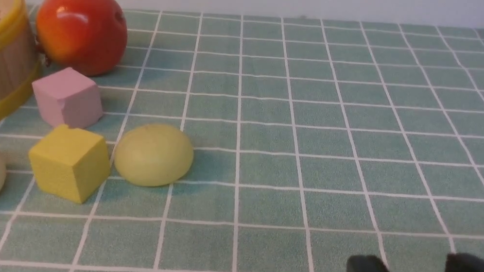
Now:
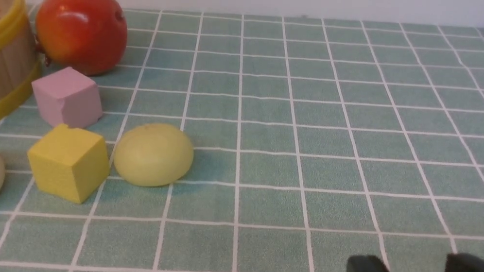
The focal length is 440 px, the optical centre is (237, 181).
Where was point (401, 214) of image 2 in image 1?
[399, 214]
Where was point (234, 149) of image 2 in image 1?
[234, 150]
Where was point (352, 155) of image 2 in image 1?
[351, 155]
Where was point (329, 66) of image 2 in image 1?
[328, 67]
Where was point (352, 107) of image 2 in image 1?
[351, 108]
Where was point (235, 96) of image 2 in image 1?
[235, 96]
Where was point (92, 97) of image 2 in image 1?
[92, 98]
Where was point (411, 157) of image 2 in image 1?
[410, 157]
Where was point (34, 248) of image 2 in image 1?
[35, 248]
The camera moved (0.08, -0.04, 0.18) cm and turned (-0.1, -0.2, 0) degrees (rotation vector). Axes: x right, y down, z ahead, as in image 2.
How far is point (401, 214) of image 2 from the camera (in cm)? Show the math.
Same point in image 1: (399, 214)
Lens distortion: small
Corrected for the turn = (399, 214) rotated by (0.1, 0.2, 0) degrees = (401, 213)
Parallax in y = 213 - 214 = -1 px, too small to triangulate
Estimated depth ~ 31.5 cm
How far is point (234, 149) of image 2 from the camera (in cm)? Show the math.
Same point in image 1: (234, 150)
Lens distortion: small
Corrected for the turn = (234, 150) rotated by (0.1, 0.2, 0) degrees = (236, 149)
Parallax in x = 236 - 234 = 2 px, too small to triangulate
Estimated depth ~ 35.9 cm
